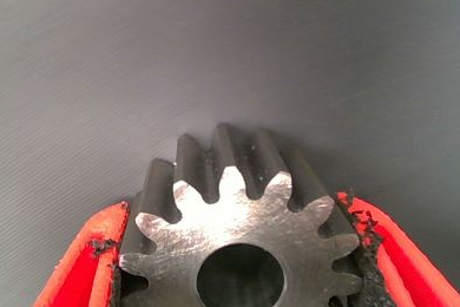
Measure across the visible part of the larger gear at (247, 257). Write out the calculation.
Actual span ≈ 4.1 cm
Opposite edges: (129, 228), (360, 286)
Span in the image = √((360 - 129)² + (286 - 228)²) = 238 px
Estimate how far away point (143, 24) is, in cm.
9.3
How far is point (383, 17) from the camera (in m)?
0.093
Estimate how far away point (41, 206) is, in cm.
10.3
